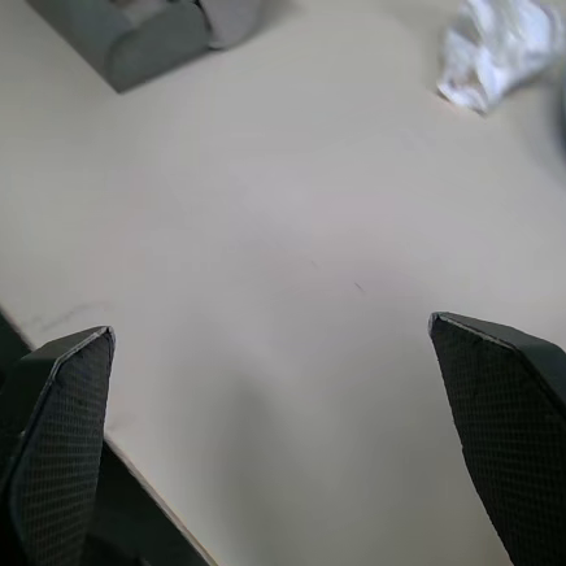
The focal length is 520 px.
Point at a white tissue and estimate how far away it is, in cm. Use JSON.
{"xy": [501, 42], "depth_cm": 23.9}
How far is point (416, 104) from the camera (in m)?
0.256
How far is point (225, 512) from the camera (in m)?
0.154
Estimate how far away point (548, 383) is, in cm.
6.7
